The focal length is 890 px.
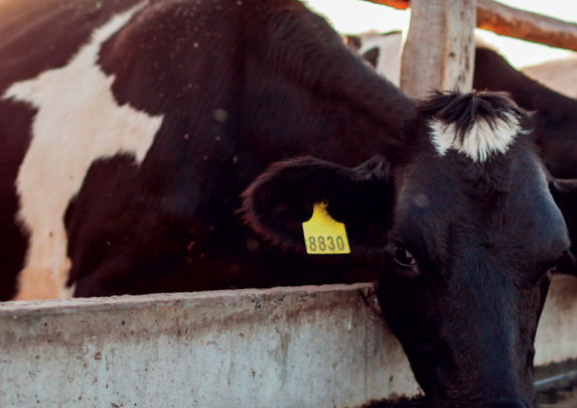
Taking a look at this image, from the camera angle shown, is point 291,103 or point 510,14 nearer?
point 291,103

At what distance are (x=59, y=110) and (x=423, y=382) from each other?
2053 mm

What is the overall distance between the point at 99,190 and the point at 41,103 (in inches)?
27.6

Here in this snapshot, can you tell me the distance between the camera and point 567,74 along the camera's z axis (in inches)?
239

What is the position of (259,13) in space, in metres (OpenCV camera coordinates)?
(-0.11, -0.74, 3.45)

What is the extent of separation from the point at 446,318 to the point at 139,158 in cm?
145

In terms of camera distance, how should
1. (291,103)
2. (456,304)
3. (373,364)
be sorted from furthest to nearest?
(291,103), (373,364), (456,304)

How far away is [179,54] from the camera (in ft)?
11.3

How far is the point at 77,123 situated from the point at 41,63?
570mm

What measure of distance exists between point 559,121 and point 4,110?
255 cm

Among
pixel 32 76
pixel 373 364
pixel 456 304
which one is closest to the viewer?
pixel 456 304

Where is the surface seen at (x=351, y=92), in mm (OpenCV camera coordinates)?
(224, -394, 3107)

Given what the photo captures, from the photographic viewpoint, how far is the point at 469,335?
2238mm

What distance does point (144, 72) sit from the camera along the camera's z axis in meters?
3.50

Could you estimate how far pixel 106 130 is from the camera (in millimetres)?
3465

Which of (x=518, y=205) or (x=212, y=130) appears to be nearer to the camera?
(x=518, y=205)

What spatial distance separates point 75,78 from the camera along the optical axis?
3.80 metres

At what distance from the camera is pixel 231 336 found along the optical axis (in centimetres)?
230

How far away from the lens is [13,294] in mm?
3801

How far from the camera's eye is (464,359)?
222 centimetres

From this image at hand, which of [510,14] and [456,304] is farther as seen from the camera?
[510,14]

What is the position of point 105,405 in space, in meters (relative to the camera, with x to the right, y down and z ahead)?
(-0.42, 0.46, 2.08)

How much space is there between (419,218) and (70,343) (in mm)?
979
